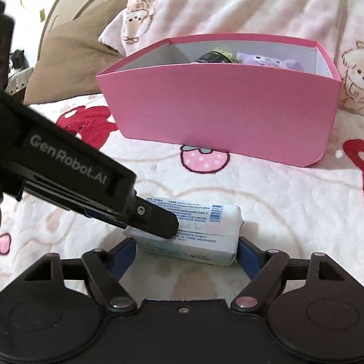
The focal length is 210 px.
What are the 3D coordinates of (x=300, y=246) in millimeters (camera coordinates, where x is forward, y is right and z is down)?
(132, 87, 46)

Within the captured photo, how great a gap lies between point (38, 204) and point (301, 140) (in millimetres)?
306

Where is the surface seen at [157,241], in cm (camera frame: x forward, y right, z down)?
(12.6, -1.5, 3.7)

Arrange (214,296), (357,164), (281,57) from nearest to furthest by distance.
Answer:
(214,296)
(357,164)
(281,57)

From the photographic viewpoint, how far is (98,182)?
0.284ft

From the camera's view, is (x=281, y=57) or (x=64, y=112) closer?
(x=281, y=57)

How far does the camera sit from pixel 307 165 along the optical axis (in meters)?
0.20

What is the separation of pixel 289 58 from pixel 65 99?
598mm

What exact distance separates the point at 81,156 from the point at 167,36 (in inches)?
16.16

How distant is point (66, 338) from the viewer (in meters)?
0.04

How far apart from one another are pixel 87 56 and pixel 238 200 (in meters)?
0.56

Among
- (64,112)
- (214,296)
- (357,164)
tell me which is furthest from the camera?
(64,112)

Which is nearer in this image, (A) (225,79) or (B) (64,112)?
(A) (225,79)

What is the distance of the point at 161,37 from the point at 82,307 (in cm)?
46.9

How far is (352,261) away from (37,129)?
0.663ft

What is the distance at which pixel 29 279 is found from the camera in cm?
6.0

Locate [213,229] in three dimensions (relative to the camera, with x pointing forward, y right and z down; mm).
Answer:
(121, 19, 28)

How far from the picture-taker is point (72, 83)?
0.50m

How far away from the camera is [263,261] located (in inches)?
3.54

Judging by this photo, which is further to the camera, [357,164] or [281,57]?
[281,57]

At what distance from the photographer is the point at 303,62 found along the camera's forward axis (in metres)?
0.27

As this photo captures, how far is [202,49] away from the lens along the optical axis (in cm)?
34.5

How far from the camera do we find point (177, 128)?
252 mm
